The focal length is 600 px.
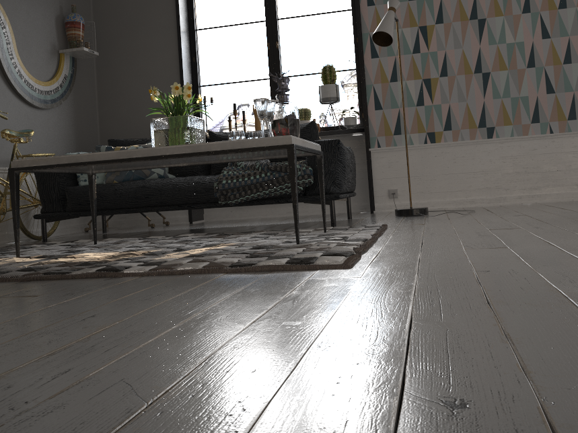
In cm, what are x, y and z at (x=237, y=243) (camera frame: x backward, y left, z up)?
(-290, 25, -13)

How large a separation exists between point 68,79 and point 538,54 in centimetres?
430

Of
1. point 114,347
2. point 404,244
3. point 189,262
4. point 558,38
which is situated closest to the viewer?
point 114,347

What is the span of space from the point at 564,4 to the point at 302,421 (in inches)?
211

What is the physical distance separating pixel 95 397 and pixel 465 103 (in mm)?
4955

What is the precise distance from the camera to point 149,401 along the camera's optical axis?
80 centimetres

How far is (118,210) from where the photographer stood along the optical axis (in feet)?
13.9

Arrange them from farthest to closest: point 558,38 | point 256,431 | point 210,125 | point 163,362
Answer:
point 210,125, point 558,38, point 163,362, point 256,431

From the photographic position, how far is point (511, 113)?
17.0 ft

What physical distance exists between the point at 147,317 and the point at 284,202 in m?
2.63

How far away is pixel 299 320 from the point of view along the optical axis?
121cm

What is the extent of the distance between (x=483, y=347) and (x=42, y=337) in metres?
0.85

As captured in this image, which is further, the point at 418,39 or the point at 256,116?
the point at 256,116

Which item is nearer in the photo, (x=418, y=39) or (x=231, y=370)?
(x=231, y=370)

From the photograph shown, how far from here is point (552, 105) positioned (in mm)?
5089

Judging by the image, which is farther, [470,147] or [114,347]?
[470,147]

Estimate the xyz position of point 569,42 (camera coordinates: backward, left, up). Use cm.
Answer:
(-502, -244, 151)

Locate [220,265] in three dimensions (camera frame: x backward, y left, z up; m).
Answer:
(-2.08, 0.24, -0.17)

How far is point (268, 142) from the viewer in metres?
2.66

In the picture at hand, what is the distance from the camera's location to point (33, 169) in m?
2.93

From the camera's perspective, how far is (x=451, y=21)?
5.24 meters

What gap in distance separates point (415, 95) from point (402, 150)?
0.52 m

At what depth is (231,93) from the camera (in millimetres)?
37977
